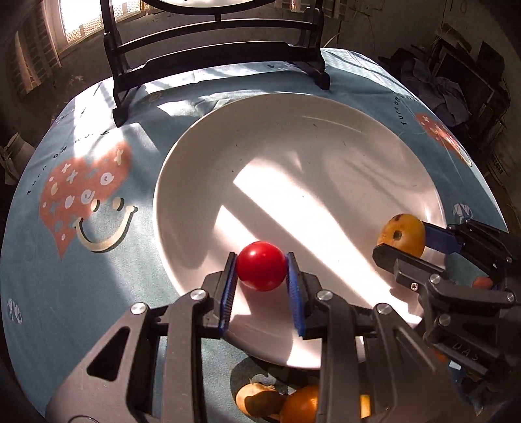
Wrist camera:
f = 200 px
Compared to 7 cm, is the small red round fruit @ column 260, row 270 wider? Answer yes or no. no
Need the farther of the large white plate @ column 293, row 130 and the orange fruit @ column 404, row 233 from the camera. The large white plate is deeper.
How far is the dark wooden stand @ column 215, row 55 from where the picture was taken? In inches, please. Its depth is about 10.0 in.
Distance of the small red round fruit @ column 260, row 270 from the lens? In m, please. 0.104 m.
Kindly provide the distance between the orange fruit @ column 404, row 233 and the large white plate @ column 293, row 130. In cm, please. I'd say 15.3 cm.
